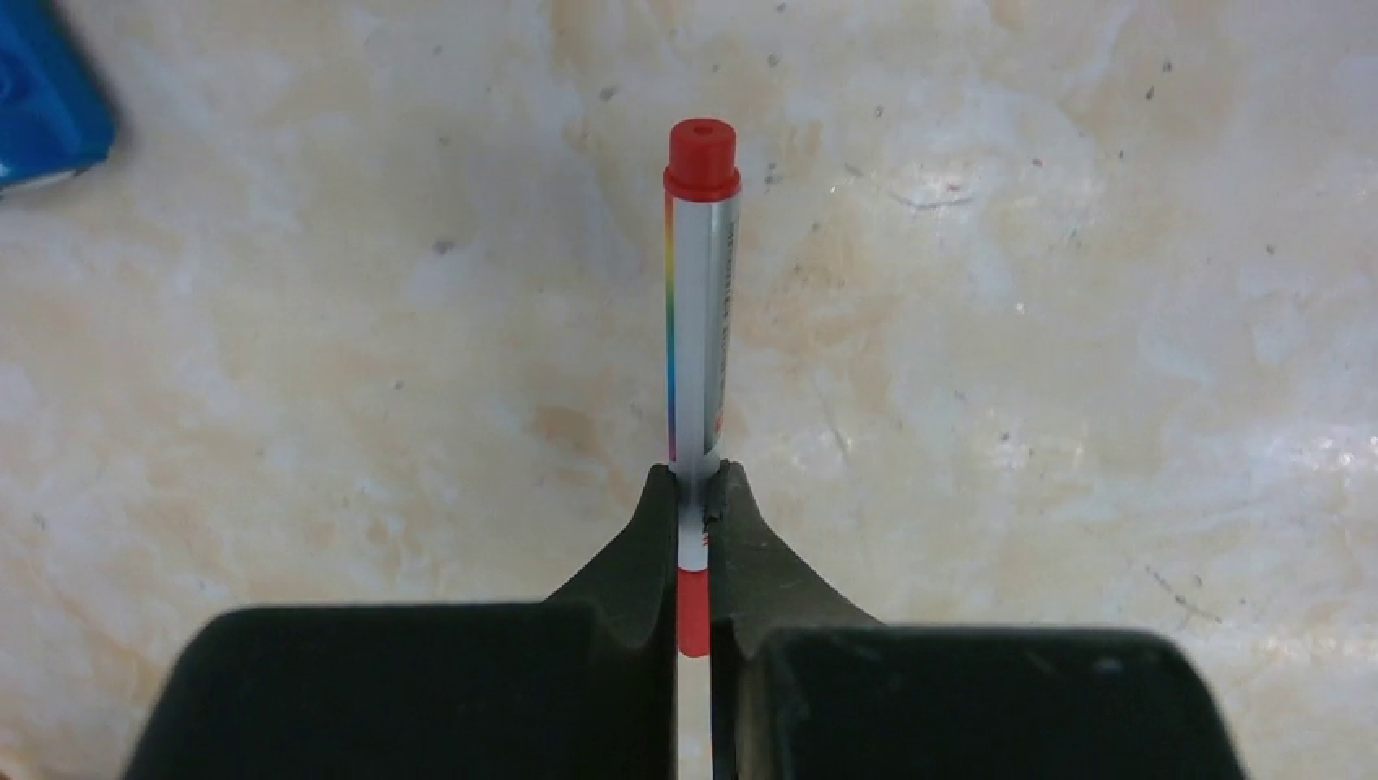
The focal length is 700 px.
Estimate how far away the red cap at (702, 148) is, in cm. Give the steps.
Actual span ≈ 1.1 cm
Opposite edges: (702, 119), (702, 202)
Apparent span = 202 − 119 = 83 px
Distance from the camera = focal length × actual span / apparent span = 700 × 1.1 / 83 = 9.3 cm
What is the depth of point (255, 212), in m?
0.175
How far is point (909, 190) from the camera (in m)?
0.161
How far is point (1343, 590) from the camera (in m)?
0.201
